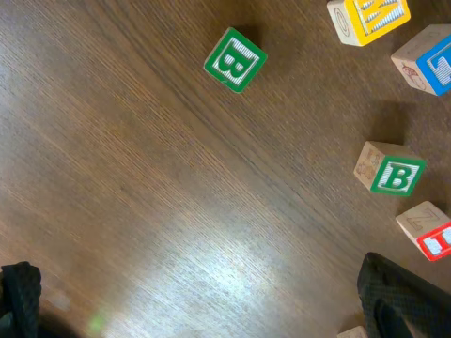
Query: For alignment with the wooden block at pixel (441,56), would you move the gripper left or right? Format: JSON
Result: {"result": "right"}
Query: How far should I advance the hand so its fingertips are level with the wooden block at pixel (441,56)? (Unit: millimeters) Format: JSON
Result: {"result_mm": 122}
